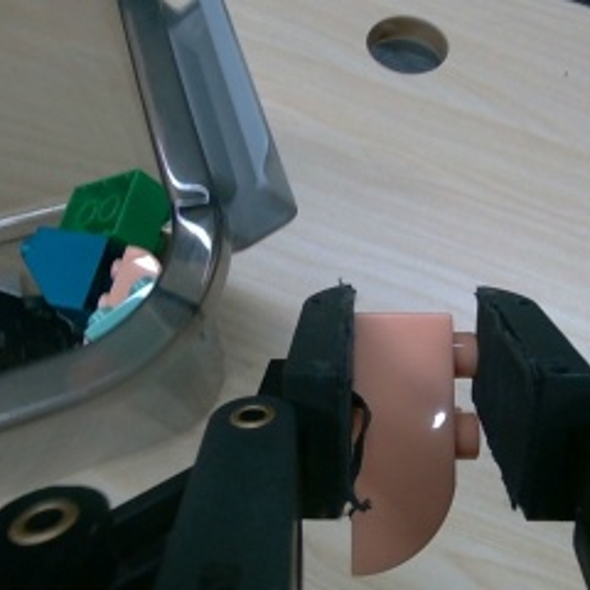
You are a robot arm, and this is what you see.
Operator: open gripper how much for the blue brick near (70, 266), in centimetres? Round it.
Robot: I'd say 3cm.
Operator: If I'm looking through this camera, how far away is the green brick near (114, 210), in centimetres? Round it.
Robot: I'd say 22cm.
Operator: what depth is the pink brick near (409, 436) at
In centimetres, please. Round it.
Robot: It's about 10cm away.
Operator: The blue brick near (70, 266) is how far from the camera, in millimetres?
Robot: Close to 207mm.
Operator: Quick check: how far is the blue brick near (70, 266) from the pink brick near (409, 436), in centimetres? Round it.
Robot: Close to 17cm.
